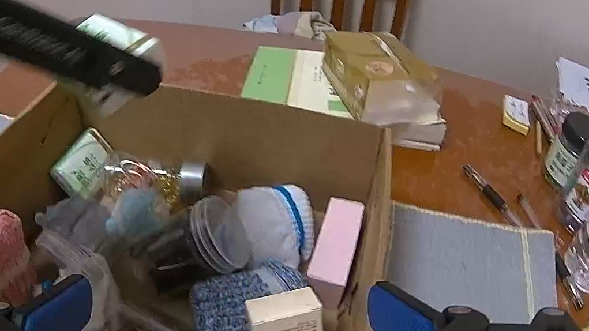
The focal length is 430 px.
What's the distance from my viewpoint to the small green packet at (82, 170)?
Maybe 38.2 cm.
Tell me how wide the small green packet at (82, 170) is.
The small green packet at (82, 170): about 4.3 cm.
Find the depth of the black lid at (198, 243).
Roughly 28.1 cm.
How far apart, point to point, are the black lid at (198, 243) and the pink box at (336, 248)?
10.4 cm or so.
